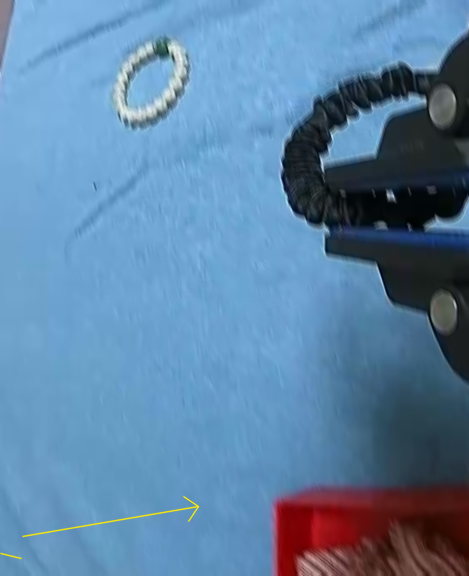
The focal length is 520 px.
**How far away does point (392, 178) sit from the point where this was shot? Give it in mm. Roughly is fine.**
94 mm

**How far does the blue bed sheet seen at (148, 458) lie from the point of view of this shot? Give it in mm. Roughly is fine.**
321 mm

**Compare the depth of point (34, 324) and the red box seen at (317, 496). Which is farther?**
point (34, 324)

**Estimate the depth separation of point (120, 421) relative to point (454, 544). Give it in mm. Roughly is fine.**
135 mm

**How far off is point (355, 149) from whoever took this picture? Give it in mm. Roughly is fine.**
258 mm

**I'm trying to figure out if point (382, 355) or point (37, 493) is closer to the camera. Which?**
point (382, 355)

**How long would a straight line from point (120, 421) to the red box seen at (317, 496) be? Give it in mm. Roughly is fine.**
158 mm

